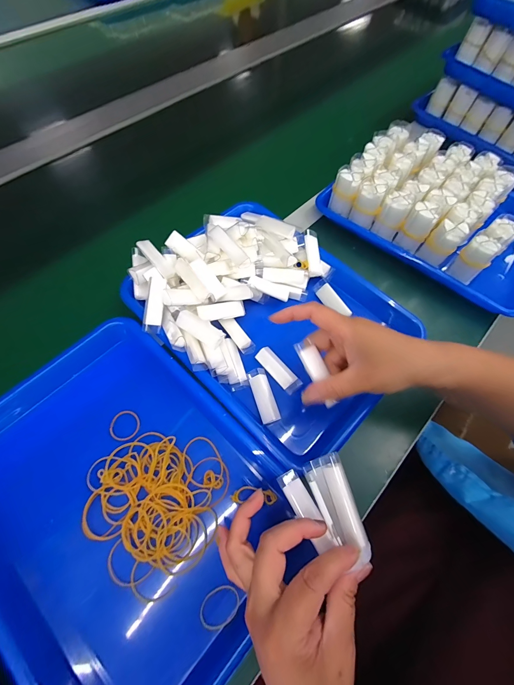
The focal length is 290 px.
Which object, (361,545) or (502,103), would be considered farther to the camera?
(502,103)

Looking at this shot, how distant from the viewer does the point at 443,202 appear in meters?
0.384

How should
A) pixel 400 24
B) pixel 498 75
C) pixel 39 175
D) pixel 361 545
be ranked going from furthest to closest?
pixel 39 175
pixel 400 24
pixel 498 75
pixel 361 545

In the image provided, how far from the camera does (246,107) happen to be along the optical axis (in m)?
1.555

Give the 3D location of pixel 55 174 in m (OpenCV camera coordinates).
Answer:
(-1.381, -1.150, 1.959)

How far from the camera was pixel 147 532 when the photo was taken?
0.893ft

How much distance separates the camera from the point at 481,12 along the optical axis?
434 millimetres

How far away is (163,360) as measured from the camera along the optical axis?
1.075ft

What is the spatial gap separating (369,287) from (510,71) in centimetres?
44.0

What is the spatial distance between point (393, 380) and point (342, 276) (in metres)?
0.207

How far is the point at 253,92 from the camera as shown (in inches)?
59.27

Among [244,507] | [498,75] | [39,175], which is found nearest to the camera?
[244,507]

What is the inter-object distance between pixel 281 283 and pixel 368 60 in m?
1.586

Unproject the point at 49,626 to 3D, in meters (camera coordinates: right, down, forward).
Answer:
(-0.178, 0.243, 0.245)

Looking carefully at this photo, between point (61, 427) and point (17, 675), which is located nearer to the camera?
point (17, 675)

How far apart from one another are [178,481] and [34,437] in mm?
202

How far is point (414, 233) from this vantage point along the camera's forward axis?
39.3 centimetres

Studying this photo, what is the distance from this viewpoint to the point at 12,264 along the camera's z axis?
187.8 centimetres

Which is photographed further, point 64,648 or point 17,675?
point 64,648

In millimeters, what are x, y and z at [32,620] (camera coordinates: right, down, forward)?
(-189, 235, 241)

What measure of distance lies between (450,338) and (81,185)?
256.1 cm

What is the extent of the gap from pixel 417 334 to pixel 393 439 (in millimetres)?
134

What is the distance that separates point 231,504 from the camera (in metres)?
0.292
